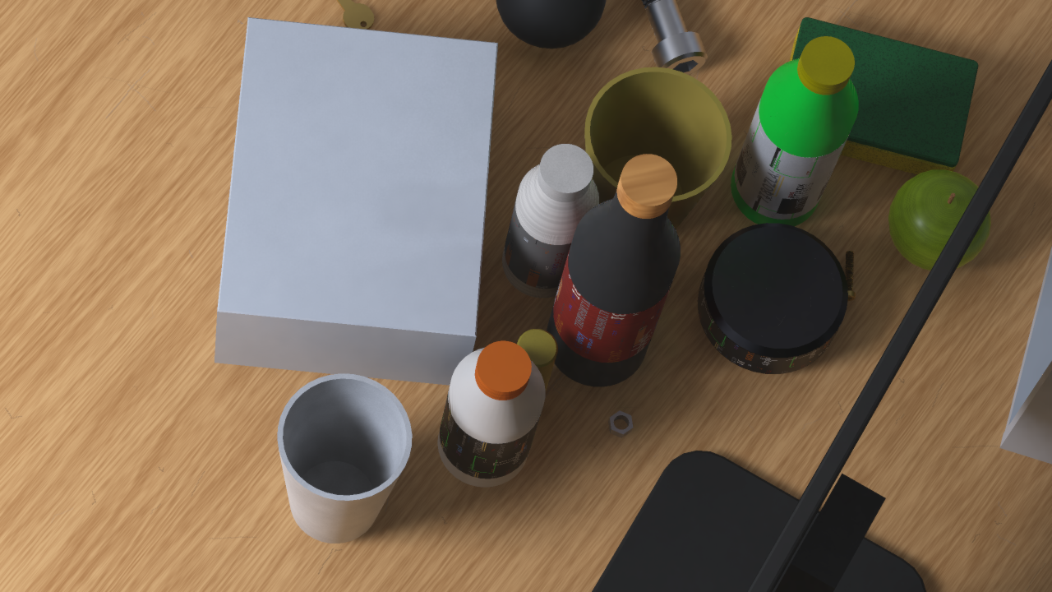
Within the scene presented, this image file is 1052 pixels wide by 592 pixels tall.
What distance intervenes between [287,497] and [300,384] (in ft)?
0.227

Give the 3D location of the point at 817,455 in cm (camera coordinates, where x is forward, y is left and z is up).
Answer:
(206.3, -17.0, -9.3)

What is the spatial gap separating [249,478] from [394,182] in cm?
18.9

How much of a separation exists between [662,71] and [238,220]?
26.1 centimetres

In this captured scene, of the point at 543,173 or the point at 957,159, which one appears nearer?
the point at 543,173

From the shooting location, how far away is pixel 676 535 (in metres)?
2.025

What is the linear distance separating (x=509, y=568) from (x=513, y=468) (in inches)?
2.25

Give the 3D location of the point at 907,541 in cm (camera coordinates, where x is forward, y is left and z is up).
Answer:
(204.8, -22.1, -14.2)

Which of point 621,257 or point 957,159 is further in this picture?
point 957,159

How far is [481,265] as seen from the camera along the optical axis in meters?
1.998

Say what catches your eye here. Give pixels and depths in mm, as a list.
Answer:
- bottle (491, 414): 1945 mm
- can (772, 298): 2059 mm

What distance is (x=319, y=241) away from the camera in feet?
6.539

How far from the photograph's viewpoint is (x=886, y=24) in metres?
2.173

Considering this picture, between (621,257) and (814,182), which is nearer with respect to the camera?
(621,257)

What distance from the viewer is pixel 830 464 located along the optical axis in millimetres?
1568

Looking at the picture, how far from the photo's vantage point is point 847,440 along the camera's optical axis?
61.94 inches

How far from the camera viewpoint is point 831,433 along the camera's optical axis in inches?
81.44

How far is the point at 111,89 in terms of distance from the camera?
6.905 feet
